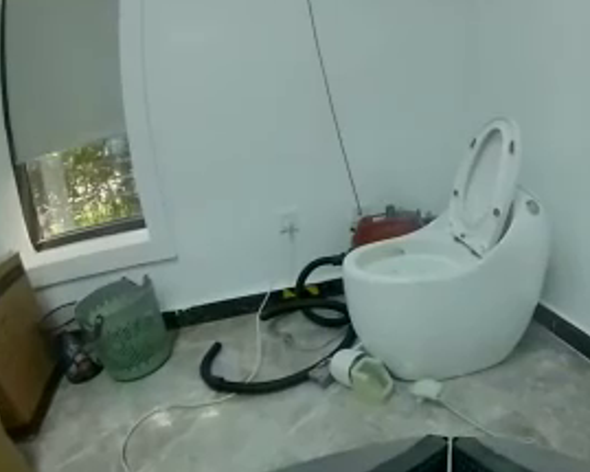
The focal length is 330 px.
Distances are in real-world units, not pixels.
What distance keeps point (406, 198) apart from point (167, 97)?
119.1 cm

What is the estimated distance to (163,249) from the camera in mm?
1645

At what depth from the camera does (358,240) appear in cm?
142.2

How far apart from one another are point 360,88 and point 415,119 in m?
0.299

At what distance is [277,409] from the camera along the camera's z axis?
1055 millimetres

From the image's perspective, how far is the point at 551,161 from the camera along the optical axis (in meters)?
0.957

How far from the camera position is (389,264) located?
115.5 cm

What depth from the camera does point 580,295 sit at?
86.7 cm

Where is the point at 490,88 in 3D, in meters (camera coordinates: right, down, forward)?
(0.826, -0.715, 1.282)

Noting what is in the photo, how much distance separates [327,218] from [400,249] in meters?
0.525

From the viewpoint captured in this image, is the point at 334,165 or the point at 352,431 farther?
the point at 334,165

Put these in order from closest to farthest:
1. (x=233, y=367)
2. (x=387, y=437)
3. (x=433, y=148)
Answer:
(x=387, y=437) → (x=233, y=367) → (x=433, y=148)

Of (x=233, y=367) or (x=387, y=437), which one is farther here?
(x=233, y=367)

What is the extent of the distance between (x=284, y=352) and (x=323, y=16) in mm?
1445

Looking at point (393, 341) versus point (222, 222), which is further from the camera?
point (222, 222)

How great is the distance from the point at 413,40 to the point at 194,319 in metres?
1.690

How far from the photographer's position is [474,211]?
98.1cm

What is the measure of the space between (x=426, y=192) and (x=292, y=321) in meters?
0.923

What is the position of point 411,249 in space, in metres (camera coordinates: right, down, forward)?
(0.421, 0.046, 1.184)

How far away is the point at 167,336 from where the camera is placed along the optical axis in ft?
5.105

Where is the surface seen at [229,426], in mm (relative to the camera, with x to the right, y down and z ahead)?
(-246, 587, 1026)

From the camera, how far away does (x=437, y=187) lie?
159.4cm

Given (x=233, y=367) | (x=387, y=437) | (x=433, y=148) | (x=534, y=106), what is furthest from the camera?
(x=433, y=148)
